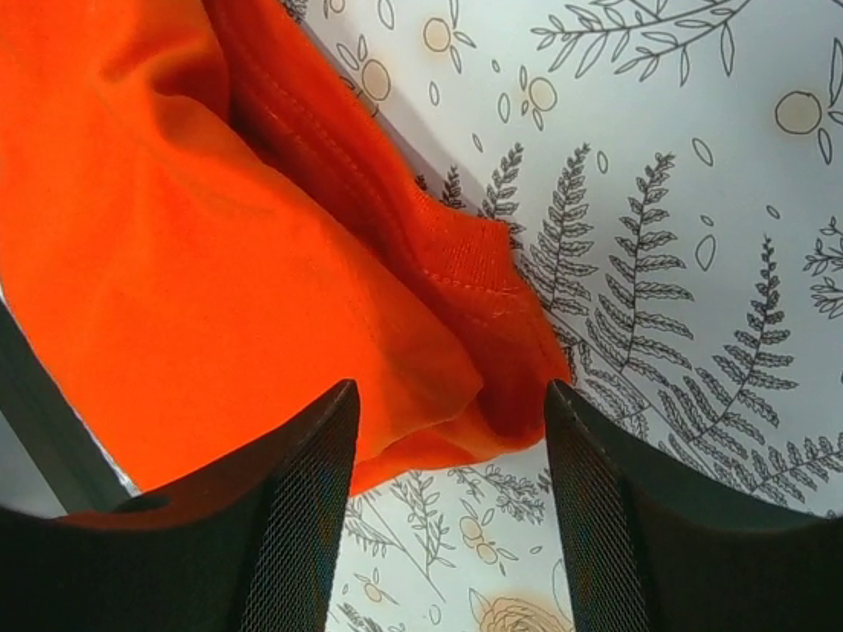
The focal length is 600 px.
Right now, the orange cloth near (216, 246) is 3.2 inches from the gripper tips.
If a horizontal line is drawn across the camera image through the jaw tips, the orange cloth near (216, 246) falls above it.
